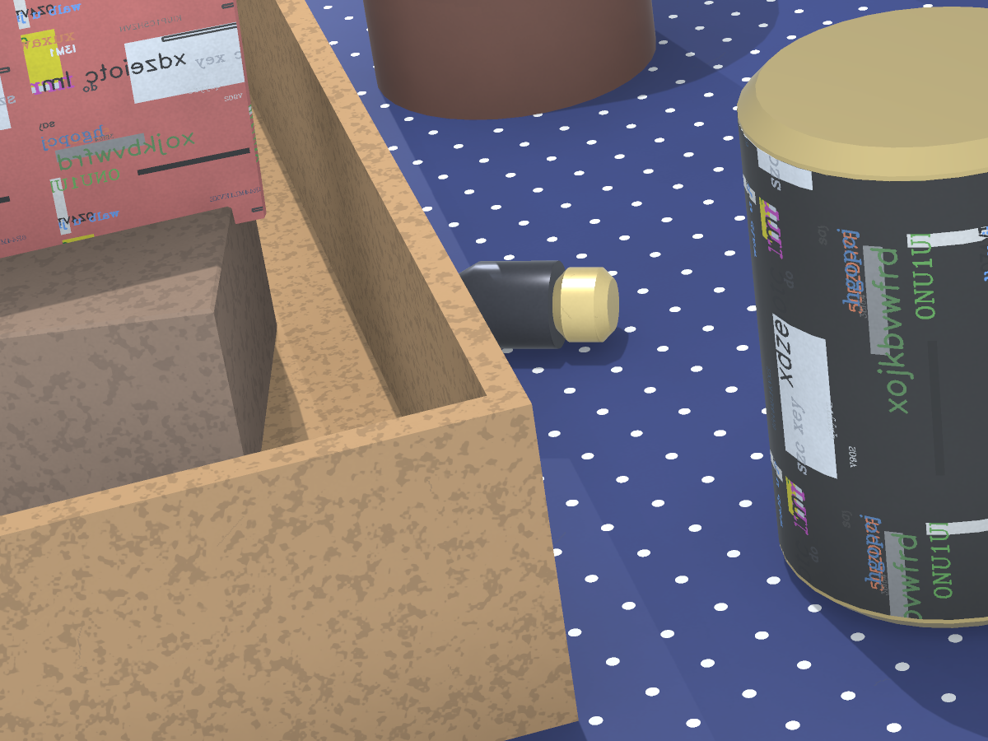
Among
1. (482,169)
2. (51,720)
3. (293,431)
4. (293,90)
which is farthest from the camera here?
(482,169)

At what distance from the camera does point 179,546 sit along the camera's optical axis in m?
0.508

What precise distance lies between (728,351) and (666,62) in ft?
0.594

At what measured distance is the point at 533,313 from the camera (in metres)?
0.671

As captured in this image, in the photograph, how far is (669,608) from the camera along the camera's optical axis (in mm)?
579

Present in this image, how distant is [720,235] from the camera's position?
0.725 meters

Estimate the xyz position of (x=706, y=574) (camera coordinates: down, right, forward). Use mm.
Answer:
(44, 46, 589)

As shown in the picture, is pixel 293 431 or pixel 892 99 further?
pixel 293 431

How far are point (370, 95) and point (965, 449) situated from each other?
0.345m

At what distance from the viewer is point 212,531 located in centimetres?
50.8

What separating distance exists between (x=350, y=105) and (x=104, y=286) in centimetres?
7.4

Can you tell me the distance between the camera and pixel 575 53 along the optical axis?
0.803 metres

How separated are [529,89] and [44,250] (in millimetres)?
207

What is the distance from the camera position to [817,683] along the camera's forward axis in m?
0.550

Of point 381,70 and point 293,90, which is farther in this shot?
point 381,70

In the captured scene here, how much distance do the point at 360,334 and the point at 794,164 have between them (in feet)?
0.671

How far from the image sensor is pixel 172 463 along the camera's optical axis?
0.625 metres

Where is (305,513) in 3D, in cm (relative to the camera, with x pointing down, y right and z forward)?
(2.7, -3.6, 51.1)

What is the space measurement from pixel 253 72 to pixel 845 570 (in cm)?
32.1

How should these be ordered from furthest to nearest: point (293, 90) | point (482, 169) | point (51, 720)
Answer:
point (482, 169), point (293, 90), point (51, 720)

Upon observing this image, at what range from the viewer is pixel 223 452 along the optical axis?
2.047ft

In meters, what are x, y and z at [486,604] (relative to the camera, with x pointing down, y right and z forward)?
(0.046, -0.002, 0.531)

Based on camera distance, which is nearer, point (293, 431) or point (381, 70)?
point (293, 431)
